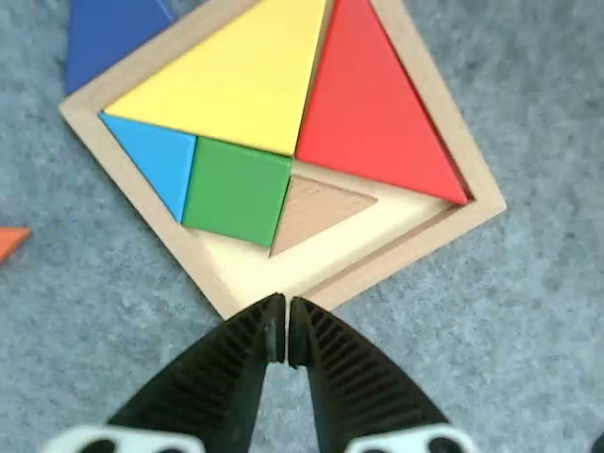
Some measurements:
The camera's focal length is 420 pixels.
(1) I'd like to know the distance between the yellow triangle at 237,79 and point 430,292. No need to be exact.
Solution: approx 116 mm
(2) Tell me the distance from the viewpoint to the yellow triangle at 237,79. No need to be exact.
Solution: It's 148 mm away.
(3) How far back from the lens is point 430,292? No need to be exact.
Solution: Somewhere near 184 mm.
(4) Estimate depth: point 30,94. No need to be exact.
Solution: Approximately 155 mm.
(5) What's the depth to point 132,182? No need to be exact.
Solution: The camera is 157 mm from point 132,182.
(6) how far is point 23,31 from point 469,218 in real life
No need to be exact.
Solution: Straight line: 178 mm.
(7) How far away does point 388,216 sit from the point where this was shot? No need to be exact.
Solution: About 171 mm from the camera.
